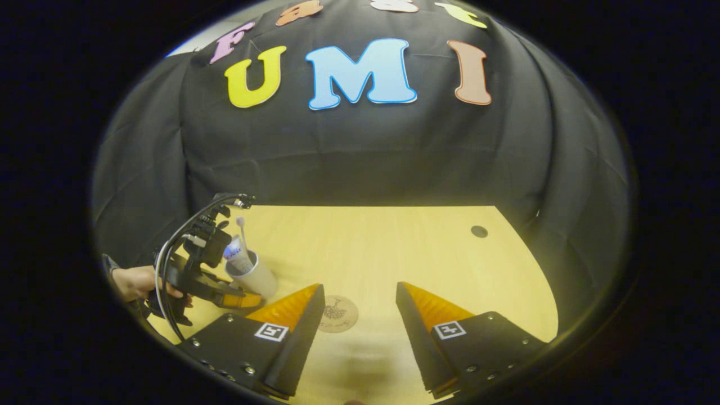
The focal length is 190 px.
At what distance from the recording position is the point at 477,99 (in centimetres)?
40.6

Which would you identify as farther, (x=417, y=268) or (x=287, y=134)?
(x=287, y=134)

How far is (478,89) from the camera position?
1.252 feet

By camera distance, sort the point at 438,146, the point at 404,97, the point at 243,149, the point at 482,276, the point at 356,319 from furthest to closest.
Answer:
the point at 243,149 > the point at 438,146 > the point at 404,97 > the point at 482,276 > the point at 356,319

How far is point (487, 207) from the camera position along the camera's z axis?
0.547 metres

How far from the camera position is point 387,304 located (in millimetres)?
284

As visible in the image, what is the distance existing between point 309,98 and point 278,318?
67.2cm

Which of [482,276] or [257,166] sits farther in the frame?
[257,166]

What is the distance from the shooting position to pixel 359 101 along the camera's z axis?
1.619 ft

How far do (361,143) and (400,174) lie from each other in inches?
7.06

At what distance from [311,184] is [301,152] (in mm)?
148

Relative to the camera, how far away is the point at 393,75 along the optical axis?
422mm

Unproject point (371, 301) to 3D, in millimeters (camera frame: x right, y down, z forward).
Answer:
(19, 196, 293)

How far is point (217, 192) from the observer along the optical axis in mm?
718

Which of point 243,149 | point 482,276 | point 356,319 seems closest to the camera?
point 356,319

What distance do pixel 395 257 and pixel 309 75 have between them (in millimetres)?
708

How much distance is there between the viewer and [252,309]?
0.242m

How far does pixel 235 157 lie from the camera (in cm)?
62.2

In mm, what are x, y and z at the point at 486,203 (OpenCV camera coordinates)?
(511, -17, 615)

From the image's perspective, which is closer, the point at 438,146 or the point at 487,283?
the point at 487,283

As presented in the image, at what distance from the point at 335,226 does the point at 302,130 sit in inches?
15.94

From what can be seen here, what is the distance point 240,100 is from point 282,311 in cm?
82.8

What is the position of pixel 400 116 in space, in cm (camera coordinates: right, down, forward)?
(12.6, -33.0, 50.0)
